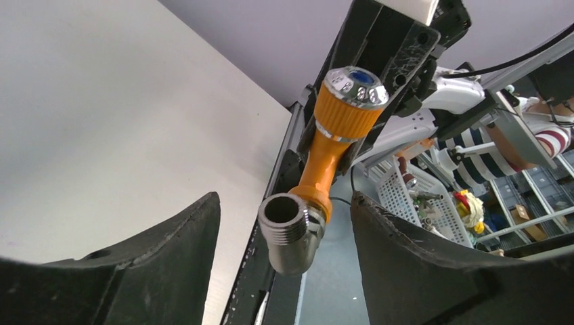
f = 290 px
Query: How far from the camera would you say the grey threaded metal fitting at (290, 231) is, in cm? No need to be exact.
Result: 12 cm
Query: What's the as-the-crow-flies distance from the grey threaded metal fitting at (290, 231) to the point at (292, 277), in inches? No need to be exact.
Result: 17 in
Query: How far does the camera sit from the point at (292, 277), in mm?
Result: 522 mm
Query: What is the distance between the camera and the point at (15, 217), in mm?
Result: 317 mm
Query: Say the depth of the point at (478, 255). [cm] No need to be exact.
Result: 7 cm
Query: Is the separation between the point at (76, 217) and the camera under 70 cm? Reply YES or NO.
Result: YES
